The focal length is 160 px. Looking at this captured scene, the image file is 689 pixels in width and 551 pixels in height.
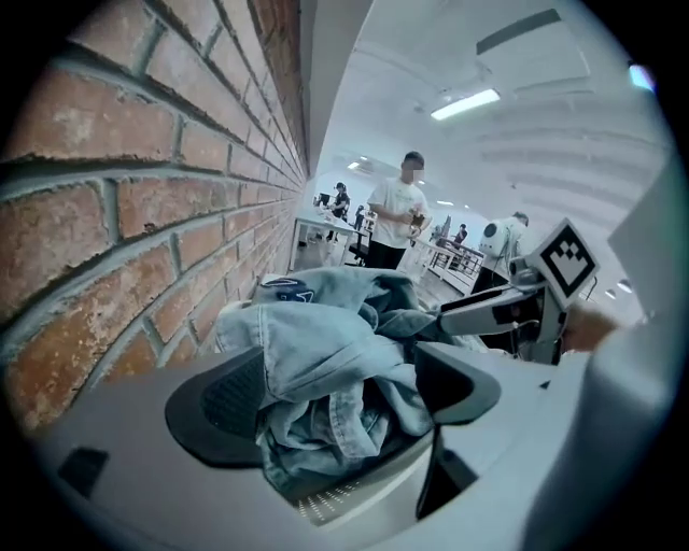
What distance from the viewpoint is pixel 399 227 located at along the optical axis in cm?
128.3

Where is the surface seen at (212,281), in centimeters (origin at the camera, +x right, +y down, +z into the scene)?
(-20.7, 1.6, 21.7)

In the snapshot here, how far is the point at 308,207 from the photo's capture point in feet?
9.52

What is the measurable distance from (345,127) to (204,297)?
11.094 feet

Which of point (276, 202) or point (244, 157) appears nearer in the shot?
point (244, 157)

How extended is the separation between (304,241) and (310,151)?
203.3 centimetres

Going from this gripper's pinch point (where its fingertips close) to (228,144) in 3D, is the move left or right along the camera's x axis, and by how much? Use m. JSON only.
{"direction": "left", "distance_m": 0.172}

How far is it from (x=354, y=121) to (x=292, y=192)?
2.50 m

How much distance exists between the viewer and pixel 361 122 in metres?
2.26

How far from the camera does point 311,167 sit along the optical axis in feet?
6.13

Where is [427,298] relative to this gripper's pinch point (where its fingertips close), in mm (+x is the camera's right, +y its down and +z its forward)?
(1483, 422, 2489)

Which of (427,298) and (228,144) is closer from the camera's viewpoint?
(228,144)

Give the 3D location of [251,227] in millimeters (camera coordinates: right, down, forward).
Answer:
(-231, -112, 373)

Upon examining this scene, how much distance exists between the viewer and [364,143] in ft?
8.27

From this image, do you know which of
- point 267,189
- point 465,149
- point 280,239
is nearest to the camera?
point 267,189

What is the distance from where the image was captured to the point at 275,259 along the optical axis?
0.84 metres

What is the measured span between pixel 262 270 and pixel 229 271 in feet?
0.99

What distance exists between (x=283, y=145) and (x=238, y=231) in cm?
41.3

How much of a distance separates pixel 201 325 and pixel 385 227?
4.484 feet

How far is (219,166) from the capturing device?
0.543 ft

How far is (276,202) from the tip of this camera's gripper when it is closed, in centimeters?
66.6

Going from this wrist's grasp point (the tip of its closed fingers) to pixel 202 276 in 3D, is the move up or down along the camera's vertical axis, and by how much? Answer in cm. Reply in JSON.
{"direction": "up", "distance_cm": 4.7}

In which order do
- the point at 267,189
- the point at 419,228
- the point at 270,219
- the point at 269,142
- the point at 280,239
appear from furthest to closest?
the point at 419,228
the point at 280,239
the point at 270,219
the point at 267,189
the point at 269,142

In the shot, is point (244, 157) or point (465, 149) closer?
point (244, 157)

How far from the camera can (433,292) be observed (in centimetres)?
292.2

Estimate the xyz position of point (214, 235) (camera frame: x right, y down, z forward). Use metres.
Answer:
(-0.192, -0.055, 0.204)

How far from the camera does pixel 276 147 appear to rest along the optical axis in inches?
15.73
